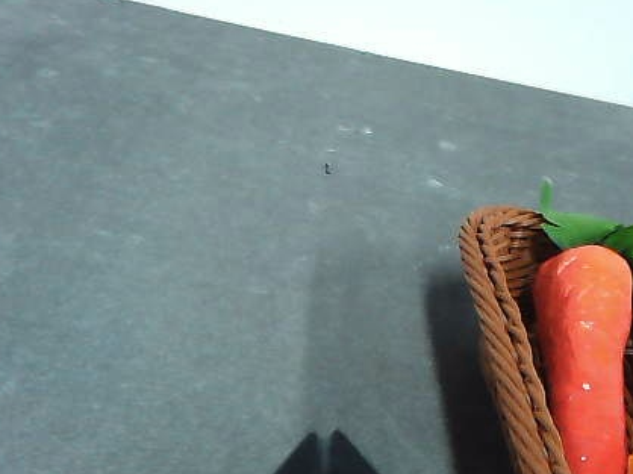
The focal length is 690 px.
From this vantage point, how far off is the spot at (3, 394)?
26.2 centimeters
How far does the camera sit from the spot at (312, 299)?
35.1 centimeters
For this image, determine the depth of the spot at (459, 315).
36.3 centimeters
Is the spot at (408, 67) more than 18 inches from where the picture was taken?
yes
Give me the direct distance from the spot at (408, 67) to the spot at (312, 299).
43.2 centimeters
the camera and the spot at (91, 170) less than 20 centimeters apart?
no
